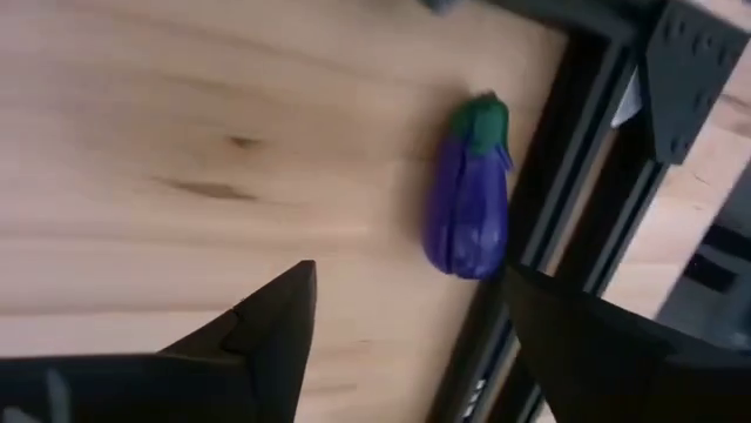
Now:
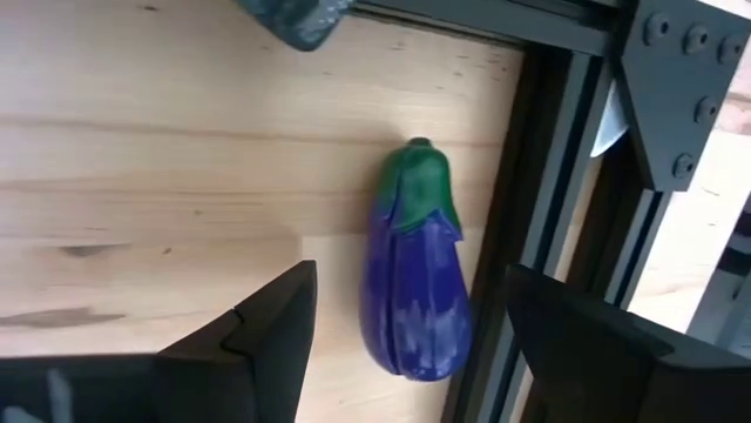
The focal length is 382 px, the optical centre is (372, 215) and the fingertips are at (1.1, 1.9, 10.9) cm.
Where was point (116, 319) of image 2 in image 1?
[251, 198]
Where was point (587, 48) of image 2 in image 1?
[621, 38]
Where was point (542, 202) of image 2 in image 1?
[568, 159]
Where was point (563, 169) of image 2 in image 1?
[587, 135]
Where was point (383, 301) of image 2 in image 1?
[448, 212]
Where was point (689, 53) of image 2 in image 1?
[697, 53]
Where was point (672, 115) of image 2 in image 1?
[678, 101]
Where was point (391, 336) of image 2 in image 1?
[450, 243]
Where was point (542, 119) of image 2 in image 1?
[577, 91]
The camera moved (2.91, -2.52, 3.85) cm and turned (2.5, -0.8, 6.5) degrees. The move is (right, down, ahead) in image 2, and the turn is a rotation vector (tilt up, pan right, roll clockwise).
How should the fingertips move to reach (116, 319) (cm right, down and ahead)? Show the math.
Match in image 1: (251, 198)
Lens distortion: small
Corrected for the turn = (251, 198) rotated by (-2.5, 0.8, -6.5) degrees = (257, 228)
Disparity in x = 257 - 116 = 141 px
Pixels from centre = 257 - 372 = -115 px
Depth = (focal length · move right - pixels from centre · move ahead) / disparity = (382 · 2.91 - (-115) · 3.85) / 141 = (1111.62 - (-442.75)) / 141 = 1554.37 / 141 = 11.0 cm
Right of the camera = (x - centre x) · depth / focal length = (116 - 372) · 11.0 / 382 = -7.4 cm
Down from the camera = (y - centre y) · depth / focal length = (319 - 215) · 11.0 / 382 = 3.0 cm
From the fingertips = (right, down, depth) - fingertips = (-7.4, 3.0, 11.0) - (1.1, 1.9, 10.9) = (-8.5, 1.1, 0.1) cm
Between the fingers? no
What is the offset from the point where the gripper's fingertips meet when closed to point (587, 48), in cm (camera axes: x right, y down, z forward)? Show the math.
Match in image 1: (621, 38)
Lens distortion: small, but the shift is too small to rely on once the turn is undone
Estimated depth ≈ 12.6 cm
Right of the camera = (x - centre x) · depth / focal length = (587 - 372) · 12.6 / 382 = 7.1 cm
Down from the camera = (y - centre y) · depth / focal length = (48 - 215) · 12.6 / 382 = -5.5 cm
From the fingertips = (right, down, depth) - fingertips = (7.1, -5.5, 12.6) - (1.1, 1.9, 10.9) = (6.0, -7.4, 1.7) cm
Between the fingers? no
